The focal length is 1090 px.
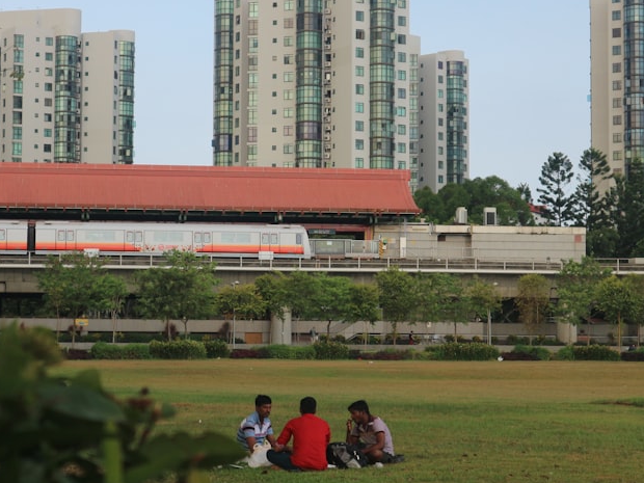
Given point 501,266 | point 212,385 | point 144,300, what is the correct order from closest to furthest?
point 212,385 < point 144,300 < point 501,266

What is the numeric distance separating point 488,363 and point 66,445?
176 ft

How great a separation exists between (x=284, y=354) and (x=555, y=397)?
26.8 metres

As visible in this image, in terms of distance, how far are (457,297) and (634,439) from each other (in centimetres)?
5219

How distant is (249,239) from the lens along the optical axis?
76.9m

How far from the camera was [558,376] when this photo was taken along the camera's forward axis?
44.2 meters

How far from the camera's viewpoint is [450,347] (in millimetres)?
57445

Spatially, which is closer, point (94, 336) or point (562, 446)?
point (562, 446)

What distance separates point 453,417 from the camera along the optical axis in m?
24.4

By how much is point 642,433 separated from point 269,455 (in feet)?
28.1

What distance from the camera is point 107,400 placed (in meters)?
2.03

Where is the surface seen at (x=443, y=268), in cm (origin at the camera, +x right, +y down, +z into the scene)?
(843, 189, 7672)

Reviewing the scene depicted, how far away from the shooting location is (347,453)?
15186 millimetres

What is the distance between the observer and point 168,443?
215 cm

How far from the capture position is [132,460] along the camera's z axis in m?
2.14

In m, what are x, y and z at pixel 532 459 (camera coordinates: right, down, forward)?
(3.10, 3.22, 16.24)

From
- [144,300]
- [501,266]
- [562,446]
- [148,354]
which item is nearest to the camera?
[562,446]

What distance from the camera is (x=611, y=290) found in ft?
231

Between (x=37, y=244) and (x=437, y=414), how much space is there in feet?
177

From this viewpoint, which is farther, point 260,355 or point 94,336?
point 94,336

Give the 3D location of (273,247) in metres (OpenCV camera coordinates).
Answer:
(-3.41, 0.44, 76.93)

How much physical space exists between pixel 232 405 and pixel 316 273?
47534 mm

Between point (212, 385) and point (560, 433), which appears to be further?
point (212, 385)
